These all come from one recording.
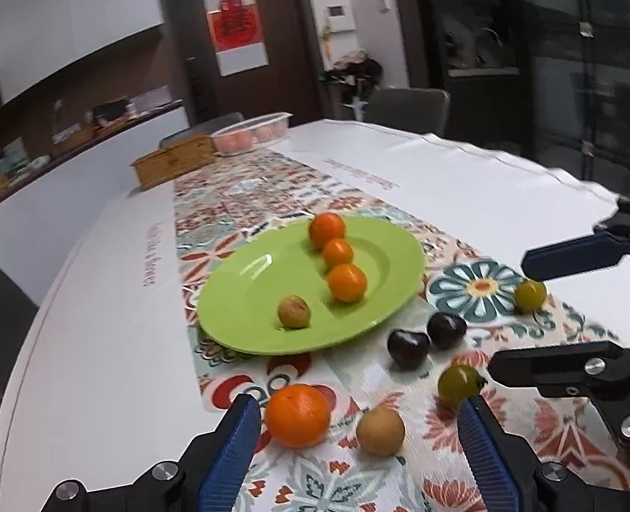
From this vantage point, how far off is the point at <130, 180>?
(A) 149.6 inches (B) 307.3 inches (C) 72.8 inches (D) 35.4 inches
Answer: (C)
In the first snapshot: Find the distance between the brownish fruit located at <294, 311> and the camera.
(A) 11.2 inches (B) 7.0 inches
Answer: (A)
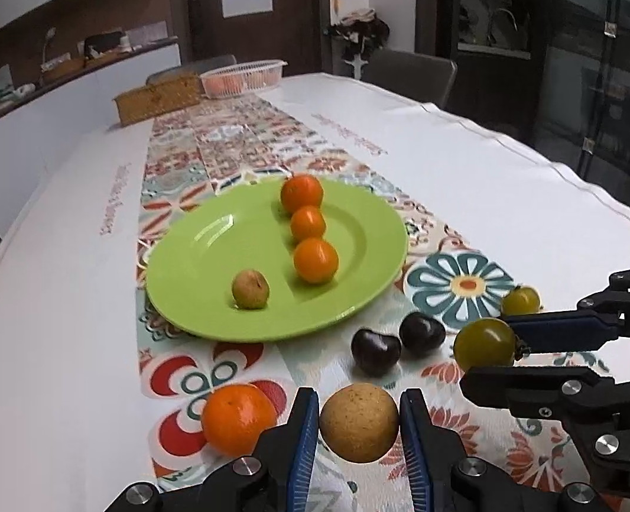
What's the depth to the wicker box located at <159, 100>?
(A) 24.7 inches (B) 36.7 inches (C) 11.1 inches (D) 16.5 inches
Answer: (B)
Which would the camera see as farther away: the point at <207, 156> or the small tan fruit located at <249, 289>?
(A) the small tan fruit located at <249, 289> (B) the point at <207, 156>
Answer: (B)
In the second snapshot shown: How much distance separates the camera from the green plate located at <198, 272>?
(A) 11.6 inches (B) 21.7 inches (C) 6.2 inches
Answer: (A)
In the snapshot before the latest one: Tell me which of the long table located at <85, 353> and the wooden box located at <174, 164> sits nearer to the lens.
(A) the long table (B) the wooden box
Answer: (A)
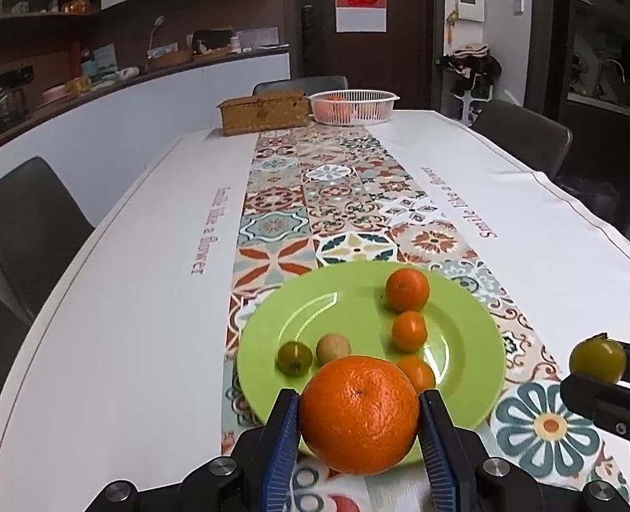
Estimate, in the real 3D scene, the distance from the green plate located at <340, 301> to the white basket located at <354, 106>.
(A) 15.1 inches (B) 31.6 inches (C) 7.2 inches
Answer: (B)
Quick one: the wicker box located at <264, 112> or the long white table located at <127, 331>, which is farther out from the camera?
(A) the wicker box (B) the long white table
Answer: (A)
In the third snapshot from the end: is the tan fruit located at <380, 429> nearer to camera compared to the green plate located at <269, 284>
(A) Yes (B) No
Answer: (A)
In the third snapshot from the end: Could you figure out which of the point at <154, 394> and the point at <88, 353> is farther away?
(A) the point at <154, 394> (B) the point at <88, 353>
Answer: (B)
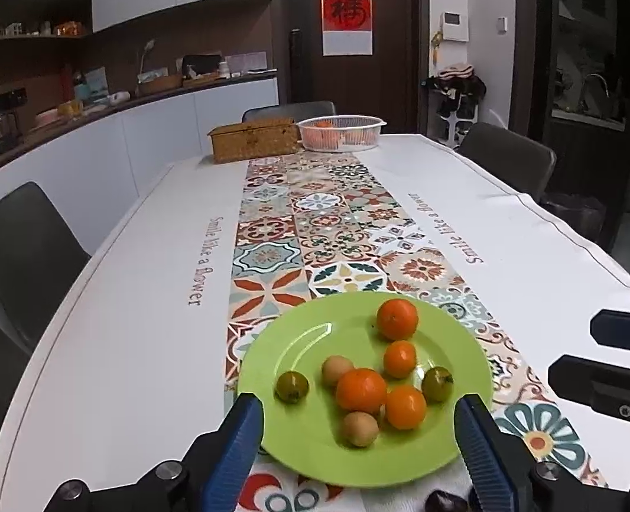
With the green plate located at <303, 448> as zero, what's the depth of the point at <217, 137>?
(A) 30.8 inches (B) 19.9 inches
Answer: (A)
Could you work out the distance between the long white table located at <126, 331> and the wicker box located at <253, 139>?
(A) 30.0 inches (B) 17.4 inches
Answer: (A)
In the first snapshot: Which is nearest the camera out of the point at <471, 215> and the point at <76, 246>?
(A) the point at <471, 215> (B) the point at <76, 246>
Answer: (A)
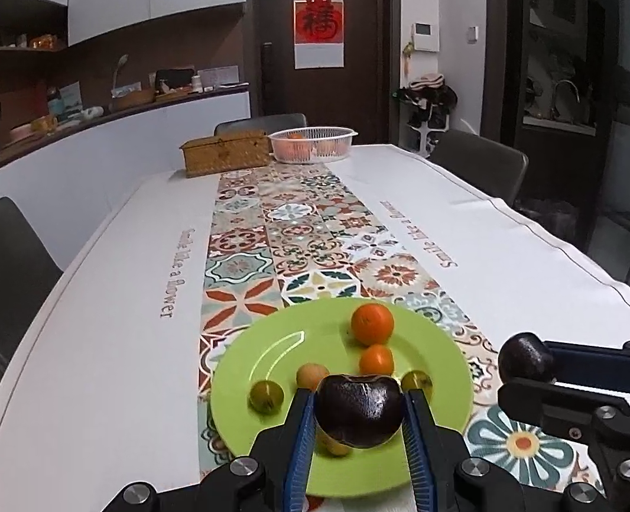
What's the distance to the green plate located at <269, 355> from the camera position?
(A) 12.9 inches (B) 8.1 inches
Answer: (A)
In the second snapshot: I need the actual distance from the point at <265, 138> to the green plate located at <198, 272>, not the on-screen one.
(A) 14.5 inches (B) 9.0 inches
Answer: (A)
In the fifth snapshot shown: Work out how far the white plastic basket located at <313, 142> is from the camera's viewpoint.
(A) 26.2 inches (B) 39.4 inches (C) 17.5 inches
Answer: (B)
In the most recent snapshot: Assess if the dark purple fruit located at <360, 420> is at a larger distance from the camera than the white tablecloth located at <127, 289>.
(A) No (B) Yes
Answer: (A)
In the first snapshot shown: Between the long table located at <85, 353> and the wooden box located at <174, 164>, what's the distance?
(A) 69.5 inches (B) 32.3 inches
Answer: (B)
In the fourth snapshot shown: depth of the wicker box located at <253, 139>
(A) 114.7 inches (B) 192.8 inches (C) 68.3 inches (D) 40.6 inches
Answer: (D)
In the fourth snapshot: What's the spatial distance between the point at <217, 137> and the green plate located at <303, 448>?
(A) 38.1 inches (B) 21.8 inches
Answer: (A)
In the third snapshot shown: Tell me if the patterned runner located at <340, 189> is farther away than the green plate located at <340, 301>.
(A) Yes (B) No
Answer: (A)
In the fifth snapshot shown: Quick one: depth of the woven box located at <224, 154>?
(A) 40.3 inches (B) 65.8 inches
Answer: (A)
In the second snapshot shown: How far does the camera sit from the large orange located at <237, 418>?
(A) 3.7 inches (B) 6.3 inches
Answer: (B)
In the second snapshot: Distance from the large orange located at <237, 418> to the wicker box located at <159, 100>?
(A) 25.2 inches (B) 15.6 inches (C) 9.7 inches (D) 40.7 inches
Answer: (D)
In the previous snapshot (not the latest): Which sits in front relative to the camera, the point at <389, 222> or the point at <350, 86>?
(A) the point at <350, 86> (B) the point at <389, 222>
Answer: (B)
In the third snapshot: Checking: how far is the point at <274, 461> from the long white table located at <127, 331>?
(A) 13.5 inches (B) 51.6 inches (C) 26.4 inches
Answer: (A)
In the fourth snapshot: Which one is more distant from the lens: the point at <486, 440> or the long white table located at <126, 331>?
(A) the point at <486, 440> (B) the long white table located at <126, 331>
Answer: (B)
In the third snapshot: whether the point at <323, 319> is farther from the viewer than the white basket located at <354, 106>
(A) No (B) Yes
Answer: (A)
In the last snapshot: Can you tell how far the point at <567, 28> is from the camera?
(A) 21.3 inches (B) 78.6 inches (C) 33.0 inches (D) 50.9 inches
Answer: (B)
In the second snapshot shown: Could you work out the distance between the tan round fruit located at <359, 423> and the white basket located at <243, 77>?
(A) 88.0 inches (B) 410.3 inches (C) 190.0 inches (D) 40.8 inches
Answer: (D)
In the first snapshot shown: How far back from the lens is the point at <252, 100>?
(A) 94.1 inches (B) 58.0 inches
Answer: (A)
